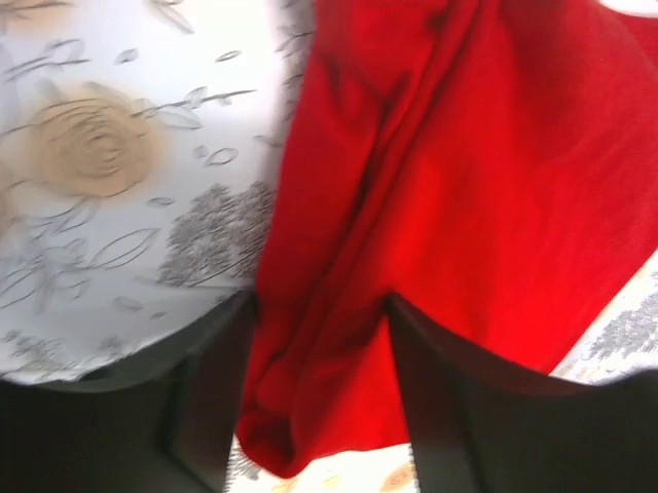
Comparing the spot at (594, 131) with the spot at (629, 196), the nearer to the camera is the spot at (594, 131).
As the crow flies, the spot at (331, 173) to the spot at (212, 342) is 0.06 metres.
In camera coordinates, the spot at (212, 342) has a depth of 0.10 metres.
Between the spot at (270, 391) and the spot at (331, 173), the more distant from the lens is the spot at (270, 391).
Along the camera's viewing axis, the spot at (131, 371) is 0.07 metres out.
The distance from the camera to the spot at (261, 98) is 0.12 metres.
